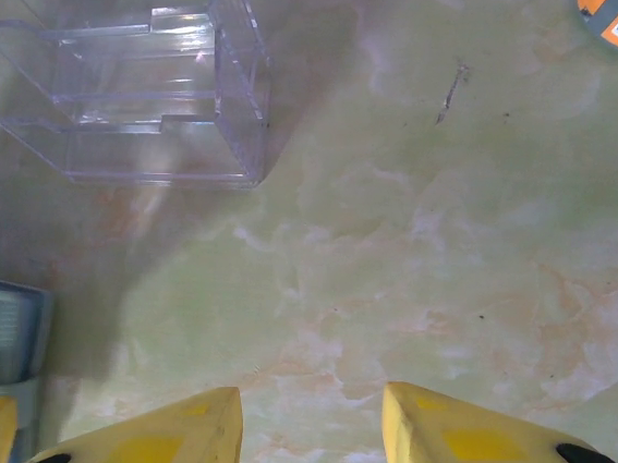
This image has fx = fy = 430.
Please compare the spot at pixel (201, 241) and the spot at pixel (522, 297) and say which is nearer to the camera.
The spot at pixel (522, 297) is the nearer one.

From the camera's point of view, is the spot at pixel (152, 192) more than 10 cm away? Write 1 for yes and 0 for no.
1

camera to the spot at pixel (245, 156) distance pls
Looks like 19.3 cm.

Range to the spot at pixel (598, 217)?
Estimated at 16.3 cm.

